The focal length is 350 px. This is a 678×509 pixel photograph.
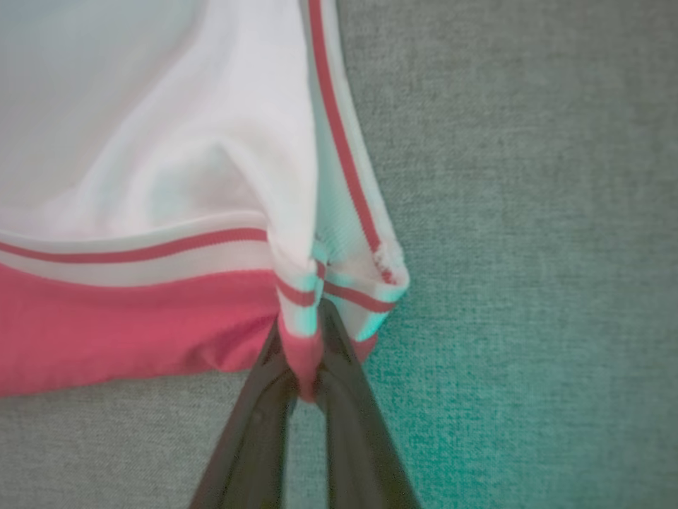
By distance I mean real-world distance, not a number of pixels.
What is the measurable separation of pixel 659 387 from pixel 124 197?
16.3cm

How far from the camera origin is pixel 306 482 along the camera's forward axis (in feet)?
0.349

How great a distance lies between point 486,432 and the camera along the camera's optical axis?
0.333 feet

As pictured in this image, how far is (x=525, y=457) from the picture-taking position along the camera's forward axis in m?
0.101

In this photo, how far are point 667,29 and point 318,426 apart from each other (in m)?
0.149

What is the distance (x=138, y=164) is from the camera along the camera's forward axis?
102mm

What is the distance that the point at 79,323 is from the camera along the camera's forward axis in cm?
10.1

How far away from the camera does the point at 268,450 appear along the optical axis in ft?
0.197

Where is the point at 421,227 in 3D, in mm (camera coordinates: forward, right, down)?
(102, 23, -7)

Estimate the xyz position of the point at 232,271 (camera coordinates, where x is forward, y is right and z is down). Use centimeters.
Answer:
(9.9, -3.1, 0.5)

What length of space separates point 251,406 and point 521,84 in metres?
0.107

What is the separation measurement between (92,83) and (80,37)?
0.055 ft

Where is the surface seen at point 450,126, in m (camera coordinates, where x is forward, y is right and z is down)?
(0.103, 0.030, -0.035)

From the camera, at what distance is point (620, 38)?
102 millimetres

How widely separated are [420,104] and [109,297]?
108 millimetres

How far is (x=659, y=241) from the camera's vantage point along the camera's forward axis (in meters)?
0.099

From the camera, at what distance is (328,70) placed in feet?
0.339

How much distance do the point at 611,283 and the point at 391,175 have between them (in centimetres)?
6.6
